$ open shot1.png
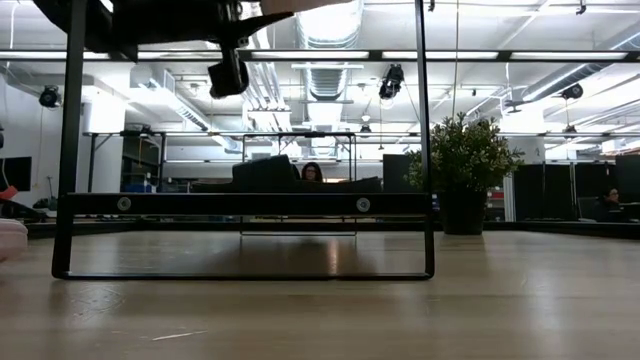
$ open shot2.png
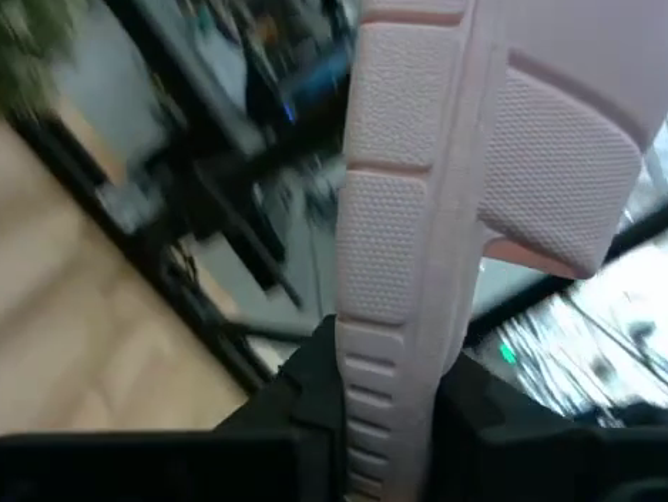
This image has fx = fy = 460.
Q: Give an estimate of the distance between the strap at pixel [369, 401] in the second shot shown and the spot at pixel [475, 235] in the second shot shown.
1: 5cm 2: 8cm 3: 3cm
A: 3
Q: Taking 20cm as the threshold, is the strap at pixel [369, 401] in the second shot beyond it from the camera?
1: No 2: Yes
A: 1
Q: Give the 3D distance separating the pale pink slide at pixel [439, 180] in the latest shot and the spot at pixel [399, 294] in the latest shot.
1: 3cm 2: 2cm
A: 2
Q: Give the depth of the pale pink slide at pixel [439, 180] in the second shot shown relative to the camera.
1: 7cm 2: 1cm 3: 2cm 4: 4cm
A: 1
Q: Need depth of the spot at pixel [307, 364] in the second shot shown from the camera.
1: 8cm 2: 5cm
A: 1
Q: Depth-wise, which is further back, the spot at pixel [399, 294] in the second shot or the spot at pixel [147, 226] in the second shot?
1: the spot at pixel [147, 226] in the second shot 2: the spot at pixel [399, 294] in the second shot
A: 1
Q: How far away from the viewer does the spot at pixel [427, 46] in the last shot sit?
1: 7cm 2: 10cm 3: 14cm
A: 1
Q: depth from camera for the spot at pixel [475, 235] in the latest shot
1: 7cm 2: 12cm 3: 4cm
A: 1
